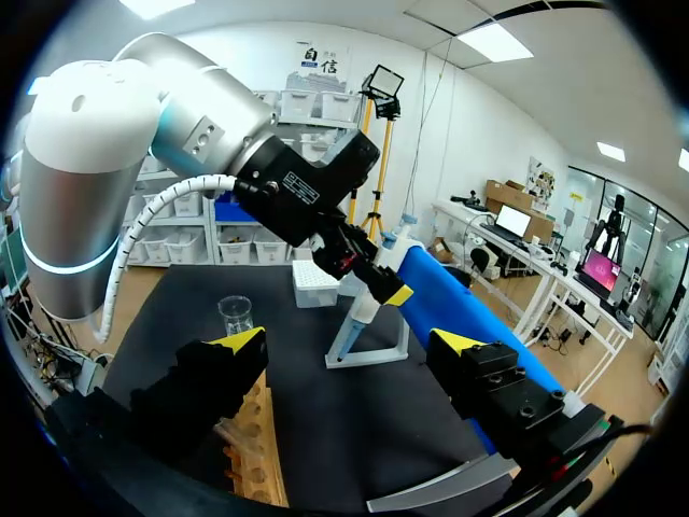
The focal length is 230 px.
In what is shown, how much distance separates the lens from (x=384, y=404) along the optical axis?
32.0cm

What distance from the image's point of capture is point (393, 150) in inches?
89.38

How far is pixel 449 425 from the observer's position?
10.71 inches

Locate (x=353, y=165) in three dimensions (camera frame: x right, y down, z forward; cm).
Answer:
(0.3, -6.9, 17.1)

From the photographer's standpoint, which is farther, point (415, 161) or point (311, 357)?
point (415, 161)

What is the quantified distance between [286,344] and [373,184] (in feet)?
7.110

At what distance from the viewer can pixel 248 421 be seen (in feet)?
0.628

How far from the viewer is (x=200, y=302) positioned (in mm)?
478

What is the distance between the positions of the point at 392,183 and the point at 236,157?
2.462 metres

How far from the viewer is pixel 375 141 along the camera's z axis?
2.158 metres

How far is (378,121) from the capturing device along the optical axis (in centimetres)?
207.0

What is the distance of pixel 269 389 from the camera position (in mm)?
307

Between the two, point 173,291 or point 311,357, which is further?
point 173,291

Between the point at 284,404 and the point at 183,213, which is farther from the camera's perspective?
the point at 183,213

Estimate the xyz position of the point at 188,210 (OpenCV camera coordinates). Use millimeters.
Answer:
(-1398, -363, 1601)

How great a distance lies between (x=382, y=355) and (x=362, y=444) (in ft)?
0.615

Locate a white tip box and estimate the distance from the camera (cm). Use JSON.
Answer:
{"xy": [313, 282], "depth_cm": 53.0}

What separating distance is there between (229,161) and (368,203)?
2.366 meters
